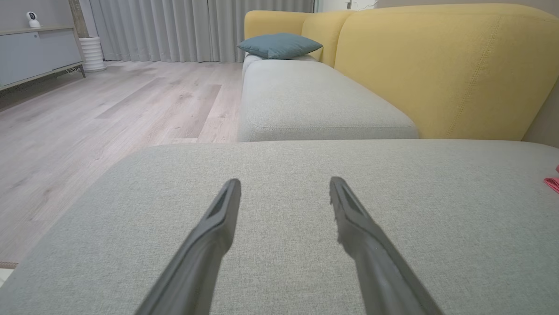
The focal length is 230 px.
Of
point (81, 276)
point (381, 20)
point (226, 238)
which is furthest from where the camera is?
point (381, 20)

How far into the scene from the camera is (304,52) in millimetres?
1708

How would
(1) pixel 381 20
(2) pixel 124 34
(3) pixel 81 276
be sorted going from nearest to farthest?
(3) pixel 81 276 → (1) pixel 381 20 → (2) pixel 124 34

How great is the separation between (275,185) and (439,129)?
0.62 metres

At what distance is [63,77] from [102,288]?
3.25 meters

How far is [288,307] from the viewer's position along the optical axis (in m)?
0.20

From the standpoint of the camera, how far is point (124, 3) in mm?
3020

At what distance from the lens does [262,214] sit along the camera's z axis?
0.29m

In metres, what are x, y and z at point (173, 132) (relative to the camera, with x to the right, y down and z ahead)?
(-0.616, -0.145, 1.350)

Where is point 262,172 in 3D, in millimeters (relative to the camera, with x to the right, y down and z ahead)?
(-28, 24, 372)

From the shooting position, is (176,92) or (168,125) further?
(176,92)

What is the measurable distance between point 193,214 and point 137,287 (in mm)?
97

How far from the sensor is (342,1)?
2215mm

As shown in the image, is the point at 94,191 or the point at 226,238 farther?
the point at 94,191

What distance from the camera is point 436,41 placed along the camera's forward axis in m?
0.70

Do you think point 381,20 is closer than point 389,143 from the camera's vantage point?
No

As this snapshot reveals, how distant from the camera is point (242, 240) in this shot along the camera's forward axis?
0.26 m

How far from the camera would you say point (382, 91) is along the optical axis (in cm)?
97.3

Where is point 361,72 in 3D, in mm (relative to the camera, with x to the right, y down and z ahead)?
(421, -435, 1180)

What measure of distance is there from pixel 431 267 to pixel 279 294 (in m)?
0.16

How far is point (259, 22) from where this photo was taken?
8.463ft

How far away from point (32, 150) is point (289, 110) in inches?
53.39

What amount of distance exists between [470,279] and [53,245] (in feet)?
1.53
